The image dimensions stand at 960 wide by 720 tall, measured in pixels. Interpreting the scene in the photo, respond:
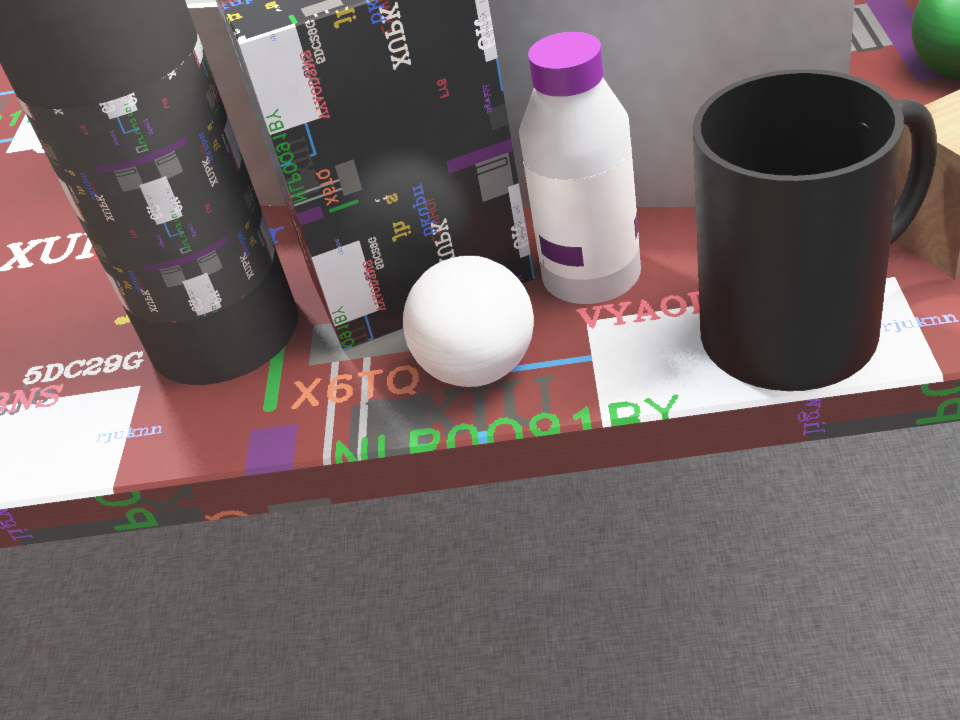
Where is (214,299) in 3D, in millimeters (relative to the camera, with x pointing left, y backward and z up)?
(118, -493, 27)

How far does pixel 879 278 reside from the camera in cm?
43.6

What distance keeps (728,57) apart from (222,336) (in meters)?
0.262

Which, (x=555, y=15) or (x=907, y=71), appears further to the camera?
(x=907, y=71)

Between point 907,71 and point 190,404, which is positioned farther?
point 907,71

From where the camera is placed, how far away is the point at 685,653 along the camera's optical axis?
1.317 meters

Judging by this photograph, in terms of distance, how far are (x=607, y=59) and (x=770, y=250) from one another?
0.491 feet

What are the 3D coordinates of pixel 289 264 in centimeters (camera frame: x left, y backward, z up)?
(10.0, -58.2, 5.0)

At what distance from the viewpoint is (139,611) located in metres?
1.496

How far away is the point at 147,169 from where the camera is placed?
1.456 ft

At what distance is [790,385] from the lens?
458mm

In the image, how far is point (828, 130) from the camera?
1.480 feet

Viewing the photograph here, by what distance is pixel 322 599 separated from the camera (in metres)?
1.461

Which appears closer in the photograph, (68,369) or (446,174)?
(446,174)

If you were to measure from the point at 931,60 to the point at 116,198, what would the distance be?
16.64 inches

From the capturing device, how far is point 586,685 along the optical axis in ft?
4.292

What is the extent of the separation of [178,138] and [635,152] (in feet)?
0.732

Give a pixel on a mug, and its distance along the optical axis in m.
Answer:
(802,232), 0.404 m
